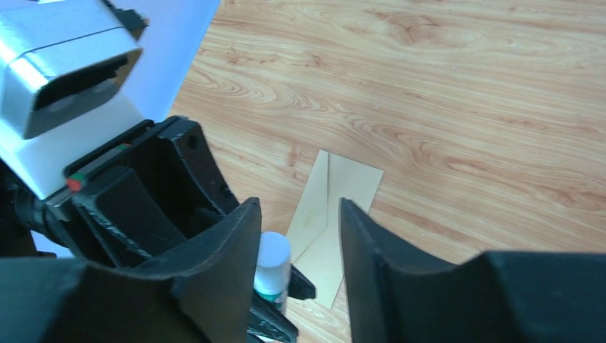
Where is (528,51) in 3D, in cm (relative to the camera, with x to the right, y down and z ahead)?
(32.1, -16.5, 42.6)

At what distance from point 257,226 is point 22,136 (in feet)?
0.309

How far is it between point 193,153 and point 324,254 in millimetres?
356

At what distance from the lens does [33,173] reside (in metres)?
0.116

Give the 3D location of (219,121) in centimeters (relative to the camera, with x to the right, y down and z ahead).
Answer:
(-16.0, -9.5, 60.6)

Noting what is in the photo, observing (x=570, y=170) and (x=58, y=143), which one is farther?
(x=570, y=170)

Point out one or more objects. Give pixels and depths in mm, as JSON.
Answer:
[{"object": "cap", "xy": [272, 257], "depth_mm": 141}]

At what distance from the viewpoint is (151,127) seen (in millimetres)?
159

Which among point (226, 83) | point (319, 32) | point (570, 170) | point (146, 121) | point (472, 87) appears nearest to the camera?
point (146, 121)

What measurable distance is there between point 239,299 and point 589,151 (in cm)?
47.2

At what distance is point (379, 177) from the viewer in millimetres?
465

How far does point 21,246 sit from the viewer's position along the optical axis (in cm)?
19.3

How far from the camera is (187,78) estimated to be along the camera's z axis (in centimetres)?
66.5

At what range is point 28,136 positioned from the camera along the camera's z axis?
0.111 m

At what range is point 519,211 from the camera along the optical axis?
389 mm

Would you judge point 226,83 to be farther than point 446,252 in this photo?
Yes

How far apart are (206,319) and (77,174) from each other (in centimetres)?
9.5

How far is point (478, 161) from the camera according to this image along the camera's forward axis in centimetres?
41.9
